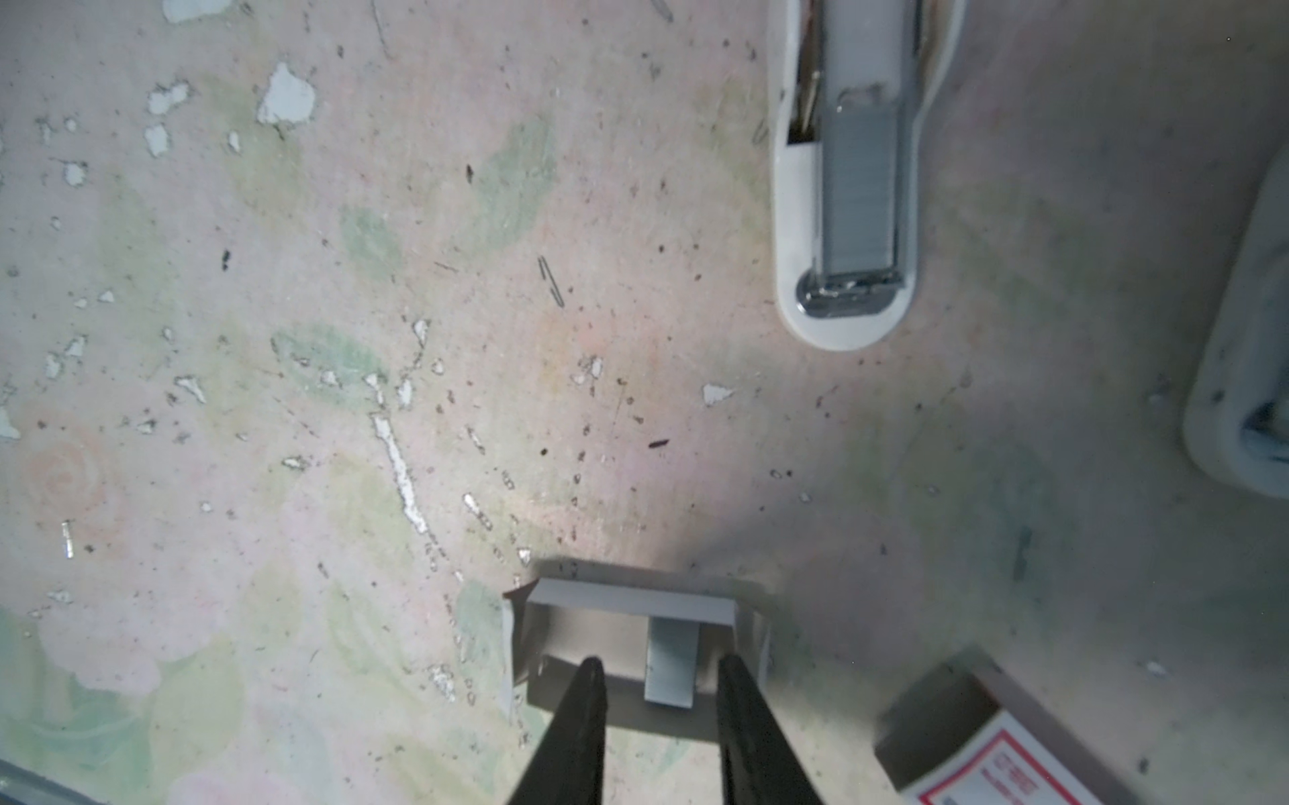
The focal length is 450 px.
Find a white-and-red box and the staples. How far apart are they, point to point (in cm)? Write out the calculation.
White-and-red box: at (991, 760), depth ≈ 9.6 cm
Staples: at (672, 663), depth ≈ 11.1 cm
Gap in the image plane ≈ 6.8 cm
Depth gap = 11.1 − 9.6 = 1.5 cm
Straight-line distance = √(gap in the image plane² + depth gap²) = √(6.8² + 1.5²) = 7.0 cm
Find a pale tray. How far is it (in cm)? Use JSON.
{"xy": [628, 601], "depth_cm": 11.4}
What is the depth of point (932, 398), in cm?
10.1
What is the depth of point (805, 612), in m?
0.112
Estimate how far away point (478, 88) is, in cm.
10.7
